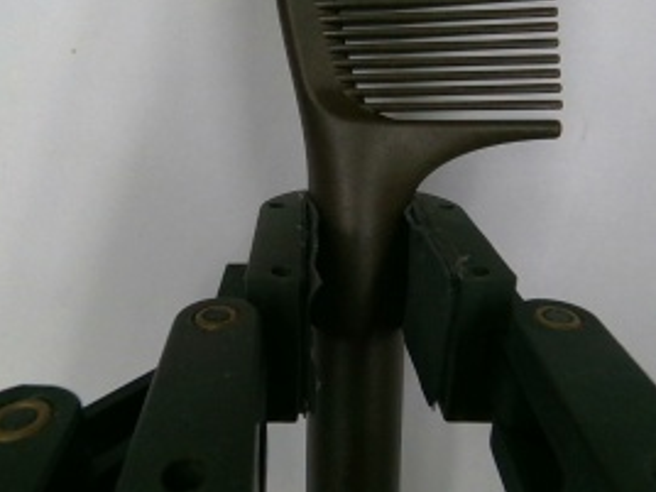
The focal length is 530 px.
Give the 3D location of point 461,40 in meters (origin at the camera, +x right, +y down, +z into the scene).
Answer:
(0.023, -0.035, 0.089)

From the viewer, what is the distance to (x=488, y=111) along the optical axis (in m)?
0.091

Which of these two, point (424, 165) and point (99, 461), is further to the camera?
point (424, 165)

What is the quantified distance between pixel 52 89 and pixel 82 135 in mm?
15

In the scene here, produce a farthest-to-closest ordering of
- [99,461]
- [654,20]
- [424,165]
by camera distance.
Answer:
[654,20] → [424,165] → [99,461]

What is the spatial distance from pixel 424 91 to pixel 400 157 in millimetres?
12

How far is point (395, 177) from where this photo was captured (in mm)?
89

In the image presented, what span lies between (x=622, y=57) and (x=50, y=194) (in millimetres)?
145

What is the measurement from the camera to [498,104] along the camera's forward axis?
0.297 ft

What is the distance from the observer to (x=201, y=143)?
0.133 metres

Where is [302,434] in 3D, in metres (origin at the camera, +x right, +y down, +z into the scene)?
(-0.006, 0.047, 0.133)

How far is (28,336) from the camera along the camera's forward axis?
0.139 m

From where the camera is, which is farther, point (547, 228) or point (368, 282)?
point (547, 228)

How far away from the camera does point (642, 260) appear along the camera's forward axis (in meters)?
0.124

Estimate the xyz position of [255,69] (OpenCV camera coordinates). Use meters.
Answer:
(-0.018, -0.044, 0.131)

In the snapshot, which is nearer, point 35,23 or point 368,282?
point 368,282

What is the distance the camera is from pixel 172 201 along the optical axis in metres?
0.134

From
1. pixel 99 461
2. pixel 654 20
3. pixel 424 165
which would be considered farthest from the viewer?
pixel 654 20

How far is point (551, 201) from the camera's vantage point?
125 mm

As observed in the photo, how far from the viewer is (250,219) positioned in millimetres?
132

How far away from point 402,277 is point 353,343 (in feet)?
0.048

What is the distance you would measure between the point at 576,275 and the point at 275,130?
0.080 m

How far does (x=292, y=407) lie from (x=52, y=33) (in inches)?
4.61
